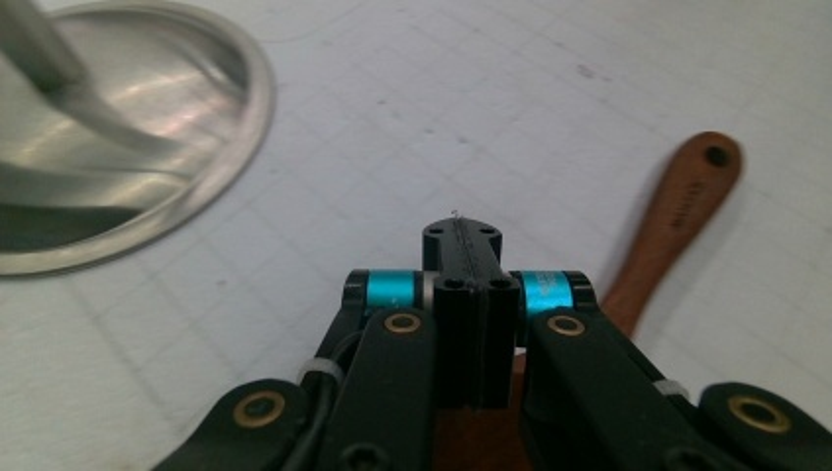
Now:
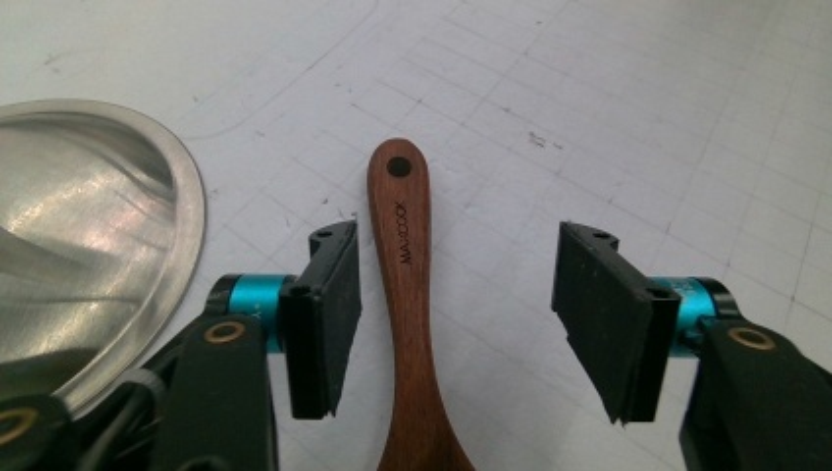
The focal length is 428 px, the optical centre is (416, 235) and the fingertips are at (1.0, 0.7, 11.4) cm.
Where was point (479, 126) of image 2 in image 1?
[531, 55]
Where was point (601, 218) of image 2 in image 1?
[642, 142]
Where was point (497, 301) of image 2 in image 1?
[536, 199]
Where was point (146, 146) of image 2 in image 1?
[223, 43]
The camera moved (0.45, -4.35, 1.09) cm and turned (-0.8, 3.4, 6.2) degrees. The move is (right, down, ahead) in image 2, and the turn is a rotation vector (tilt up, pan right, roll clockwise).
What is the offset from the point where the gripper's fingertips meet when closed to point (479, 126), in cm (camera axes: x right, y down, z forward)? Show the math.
Match in image 1: (531, 55)
Lens distortion: small
With the camera's turn undone = (531, 55) rotated by (0.8, -3.4, -6.2) degrees = (485, 40)
Parallax in y = 40 - 126 = -86 px
Pixels from centre = 40 - 235 = -195 px
Depth = (focal length × move down - pixels from centre × move ahead) / parallax = (428 × (-4.35) - (-195) × 1.09) / (-86) = (-1861.8 - (-212.55)) / (-86) = -1649.25 / (-86) = 19.2 cm
Right of the camera = (x - centre x) × depth / focal length = (479 - 416) × 19.2 / 428 = 2.8 cm
Down from the camera = (y - centre y) × depth / focal length = (126 - 235) × 19.2 / 428 = -4.9 cm
From the fingertips = (right, down, depth) - fingertips = (2.8, -4.9, 19.2) - (1.0, 0.7, 11.4) = (1.8, -5.6, 7.8) cm
Is that point where the fingertips would close? no
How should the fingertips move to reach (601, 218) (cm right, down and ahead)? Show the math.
Match in image 1: (642, 142)
Lens distortion: small
With the camera's turn undone = (642, 142) rotated by (0.8, -3.4, -6.2) degrees = (600, 116)
Parallax in y = 116 - 218 = -102 px
Pixels from centre = 116 - 235 = -119 px
Depth = (focal length × move down - pixels from centre × move ahead) / parallax = (428 × (-4.35) - (-119) × 1.09) / (-102) = (-1861.8 - (-129.71)) / (-102) = -1732.09 / (-102) = 17.0 cm
Right of the camera = (x - centre x) × depth / focal length = (601 - 416) × 17.0 / 428 = 7.3 cm
Down from the camera = (y - centre y) × depth / focal length = (218 - 235) × 17.0 / 428 = -0.7 cm
From the fingertips = (right, down, depth) - fingertips = (7.3, -0.7, 17.0) - (1.0, 0.7, 11.4) = (6.3, -1.4, 5.6) cm
Is that point where the fingertips would close? no
